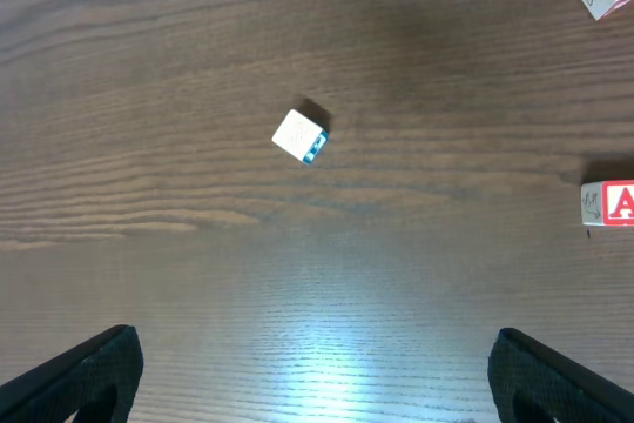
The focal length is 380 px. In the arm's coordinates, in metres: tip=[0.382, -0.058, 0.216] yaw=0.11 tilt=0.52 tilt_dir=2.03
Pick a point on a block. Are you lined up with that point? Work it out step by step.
Block: pixel (299, 136)
Going straight down, the gripper lands at: (362, 262)
Offset right in the picture ≈ -0.046 m
Offset up in the picture ≈ 0.099 m
Picture right, in the arm's axes = (cos(yaw), sin(yaw)) = (cos(0.11), sin(0.11)) = (0.994, 0.110)
Picture up, in the arm's axes = (-sin(yaw), cos(yaw)) = (-0.110, 0.994)
Move = offset right × picture right + offset up × picture up = -0.046 × (0.994, 0.110) + 0.099 × (-0.110, 0.994) = (-0.057, 0.093) m
Goal = tip + move = (0.382, -0.058) + (-0.057, 0.093) = (0.325, 0.035) m
Distance to move = √((-0.057)² + 0.093²) = 0.109 m
Lined up (within 0.02 m)? 0.109 ≥ 0.02, so no
